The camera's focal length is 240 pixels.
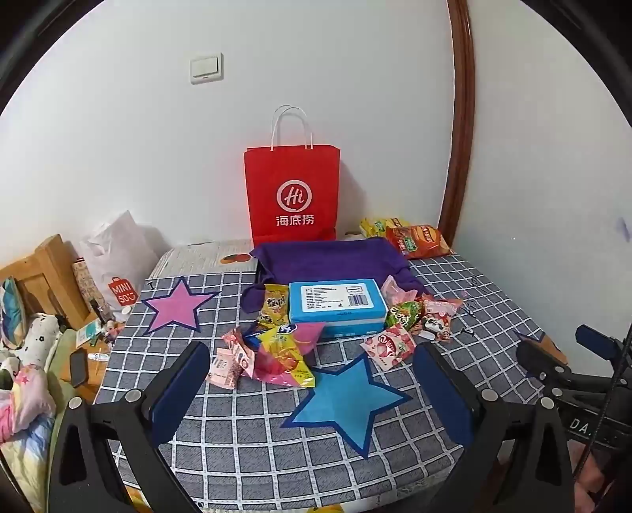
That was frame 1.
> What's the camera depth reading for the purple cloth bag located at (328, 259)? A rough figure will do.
It's 24 inches away.
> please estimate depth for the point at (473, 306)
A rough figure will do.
18 inches.
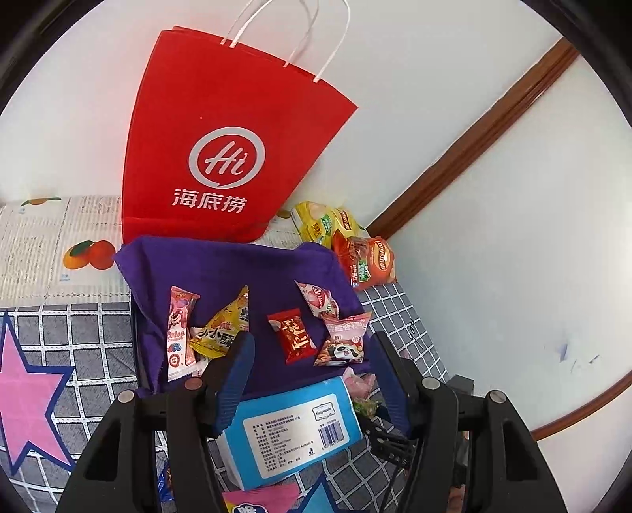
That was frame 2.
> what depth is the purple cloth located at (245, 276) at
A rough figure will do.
13 inches.
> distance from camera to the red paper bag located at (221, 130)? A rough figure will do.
Somewhere near 8 inches.
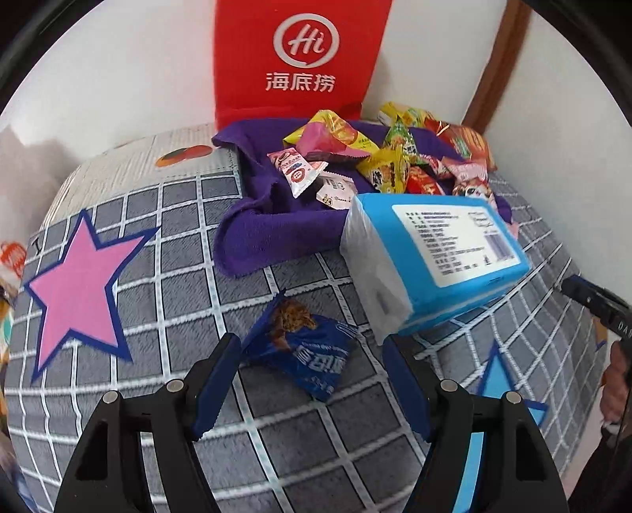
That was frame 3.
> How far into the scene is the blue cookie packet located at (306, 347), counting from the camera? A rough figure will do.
Approximately 5 inches.
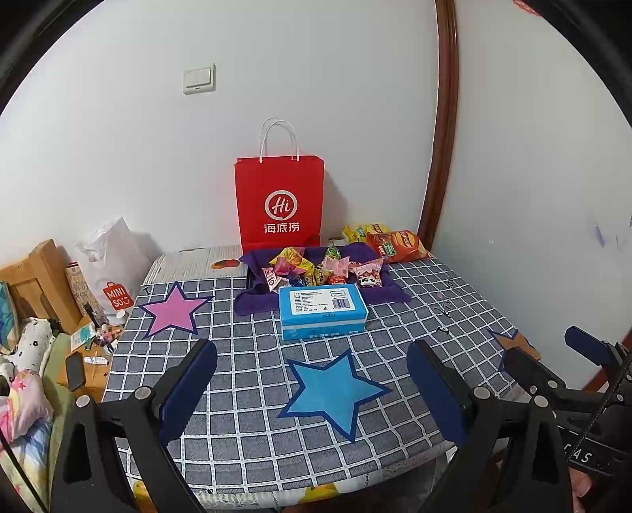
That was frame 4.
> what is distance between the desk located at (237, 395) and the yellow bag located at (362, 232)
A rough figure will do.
Roughly 23 inches in a straight line.
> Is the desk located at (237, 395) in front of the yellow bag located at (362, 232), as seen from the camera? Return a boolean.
True
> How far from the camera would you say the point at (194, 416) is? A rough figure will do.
11 inches from the camera.
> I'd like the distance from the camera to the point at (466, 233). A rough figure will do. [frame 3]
Around 6 inches.
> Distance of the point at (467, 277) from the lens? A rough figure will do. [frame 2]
Estimated at 23 inches.
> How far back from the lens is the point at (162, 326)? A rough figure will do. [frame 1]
I'd say 16 inches.
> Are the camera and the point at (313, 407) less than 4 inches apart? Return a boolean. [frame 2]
False
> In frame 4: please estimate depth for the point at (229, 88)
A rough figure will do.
It's roughly 19 inches from the lens.
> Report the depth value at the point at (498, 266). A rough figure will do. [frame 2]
It's roughly 20 inches from the lens.
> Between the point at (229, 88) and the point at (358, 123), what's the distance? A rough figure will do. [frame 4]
Looks like 15 inches.
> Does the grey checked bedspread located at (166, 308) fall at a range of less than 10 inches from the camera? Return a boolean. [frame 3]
True
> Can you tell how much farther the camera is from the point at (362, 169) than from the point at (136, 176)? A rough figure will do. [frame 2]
I'd say 13 inches.
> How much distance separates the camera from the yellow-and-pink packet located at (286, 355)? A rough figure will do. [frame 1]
12 inches from the camera.
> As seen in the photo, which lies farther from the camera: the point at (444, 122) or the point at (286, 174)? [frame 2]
The more distant is the point at (444, 122).
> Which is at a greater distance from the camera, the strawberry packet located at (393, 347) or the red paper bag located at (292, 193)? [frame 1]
The red paper bag lies farther out.
